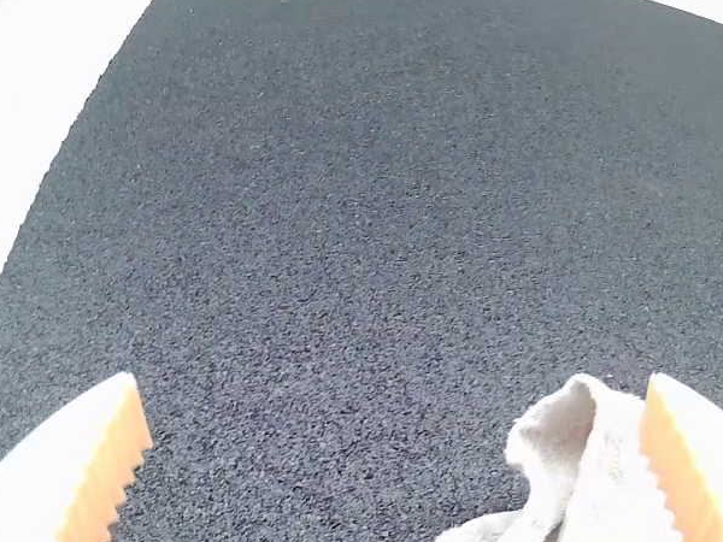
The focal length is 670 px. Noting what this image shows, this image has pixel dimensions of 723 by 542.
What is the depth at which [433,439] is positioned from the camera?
0.28 m

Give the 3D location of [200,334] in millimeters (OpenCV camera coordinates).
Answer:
(-75, 29, 300)

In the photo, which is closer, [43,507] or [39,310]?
[43,507]

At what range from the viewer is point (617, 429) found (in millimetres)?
209

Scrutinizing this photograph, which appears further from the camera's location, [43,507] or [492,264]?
[492,264]

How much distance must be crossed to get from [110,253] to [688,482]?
0.31m

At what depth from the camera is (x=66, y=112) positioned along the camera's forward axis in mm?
408

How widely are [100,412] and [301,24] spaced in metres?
0.46

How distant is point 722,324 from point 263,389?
10.23 inches

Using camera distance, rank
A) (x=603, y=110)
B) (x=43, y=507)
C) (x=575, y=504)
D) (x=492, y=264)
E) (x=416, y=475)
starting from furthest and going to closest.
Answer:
(x=603, y=110)
(x=492, y=264)
(x=416, y=475)
(x=575, y=504)
(x=43, y=507)

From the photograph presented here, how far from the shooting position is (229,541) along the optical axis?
237mm

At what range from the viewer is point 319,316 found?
31.5 cm

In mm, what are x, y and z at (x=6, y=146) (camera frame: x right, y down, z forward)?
(-247, -87, 383)

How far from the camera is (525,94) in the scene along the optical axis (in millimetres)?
470

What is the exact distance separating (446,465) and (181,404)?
0.12 m

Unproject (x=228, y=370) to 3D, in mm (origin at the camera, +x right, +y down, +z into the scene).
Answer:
(-60, 44, 289)

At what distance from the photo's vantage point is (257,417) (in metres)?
0.28

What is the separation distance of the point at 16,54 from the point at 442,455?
471 mm

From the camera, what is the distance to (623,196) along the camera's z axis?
1.320 ft

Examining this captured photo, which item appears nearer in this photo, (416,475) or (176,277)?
(416,475)

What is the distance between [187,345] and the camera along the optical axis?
29.5 centimetres

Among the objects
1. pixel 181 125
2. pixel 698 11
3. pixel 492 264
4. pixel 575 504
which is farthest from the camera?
pixel 698 11

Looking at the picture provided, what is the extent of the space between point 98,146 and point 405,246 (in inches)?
8.07
